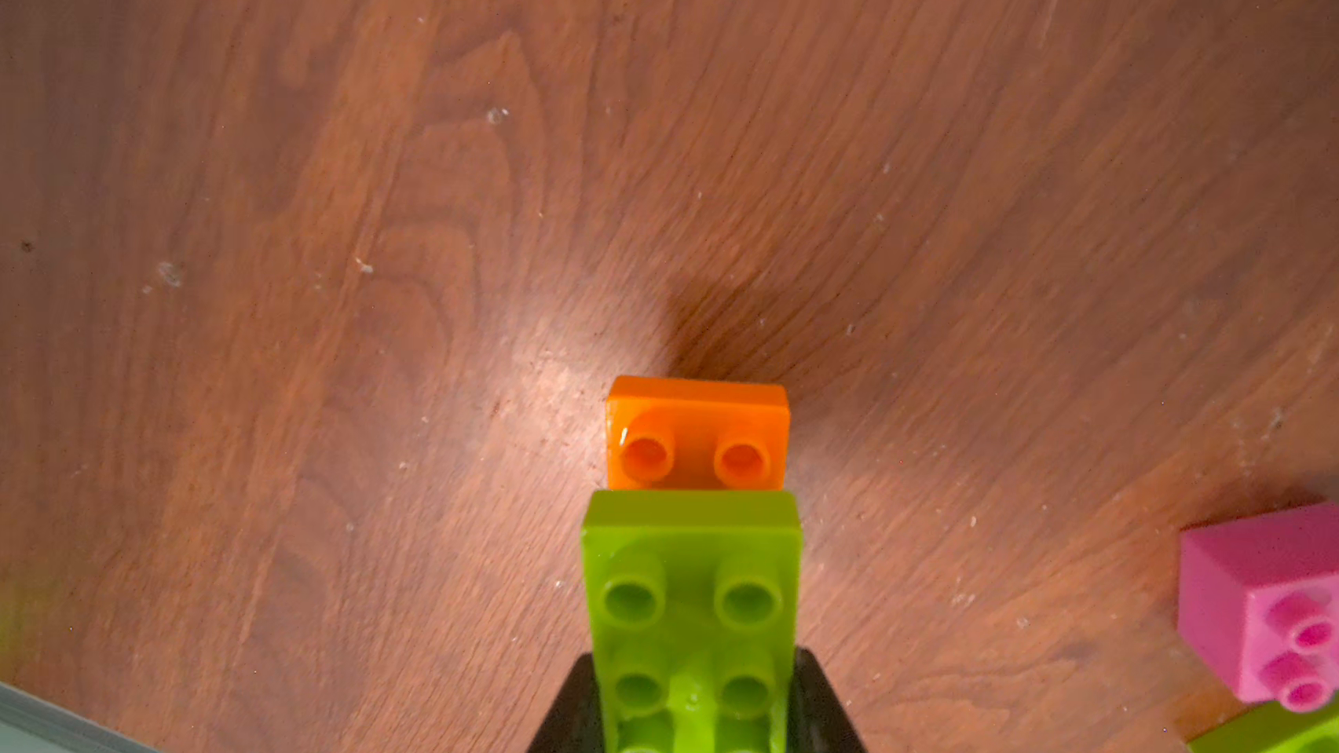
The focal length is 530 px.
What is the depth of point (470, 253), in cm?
11.2
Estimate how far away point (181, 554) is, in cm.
14.7
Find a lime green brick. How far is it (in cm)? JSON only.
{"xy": [691, 656], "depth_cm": 7.9}
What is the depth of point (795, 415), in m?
0.12
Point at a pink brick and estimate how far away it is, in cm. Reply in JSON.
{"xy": [1303, 598], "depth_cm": 10.8}
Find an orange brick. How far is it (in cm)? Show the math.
Pixel: (696, 433)
Opposite edges: (606, 432), (788, 434)
Apparent size = √((788 − 606)² + (434 − 432)²) = 182 px
Real size ≈ 3.2 cm
Depth = focal length × real size / apparent size = 530 × 3.2 / 182 = 9.3 cm
